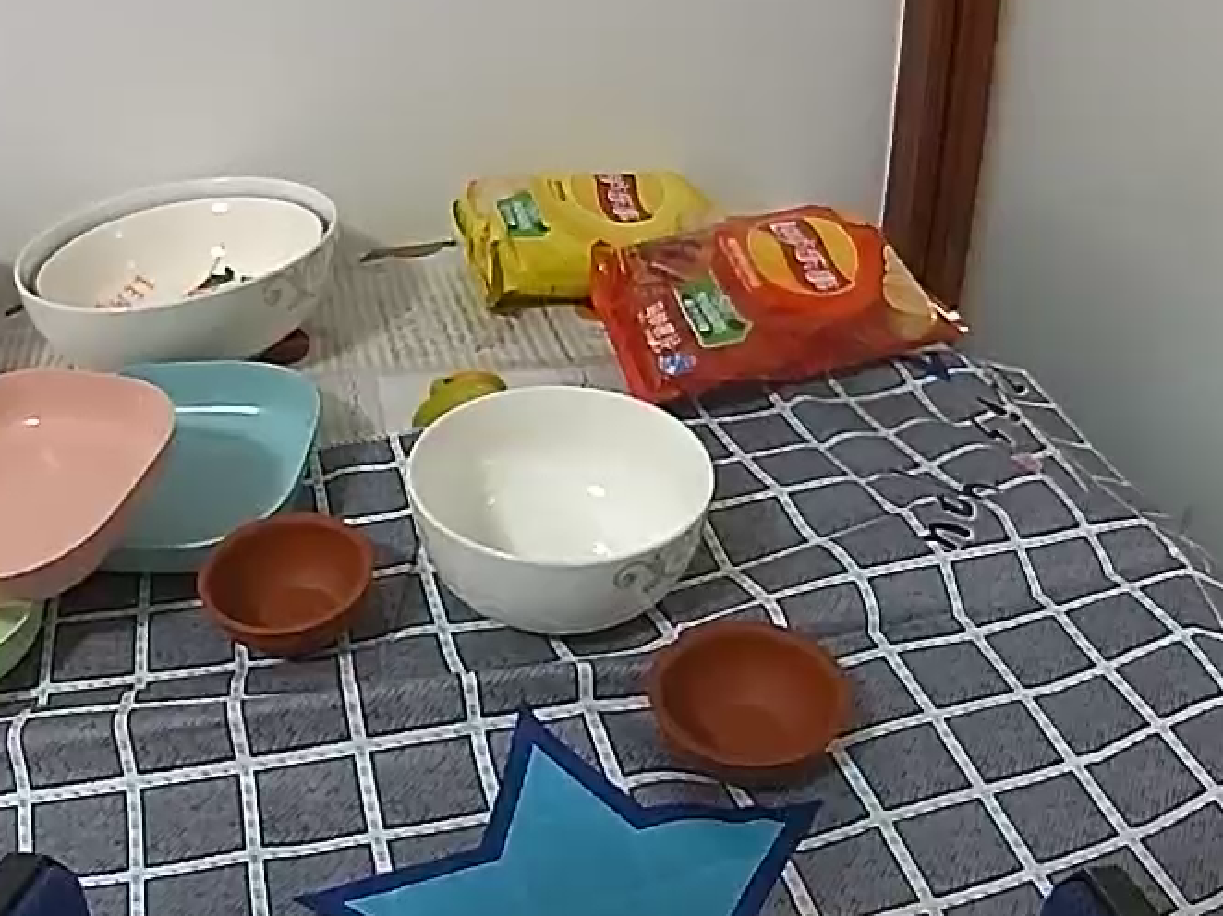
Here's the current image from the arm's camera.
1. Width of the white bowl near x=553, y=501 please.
About 0.117 m.
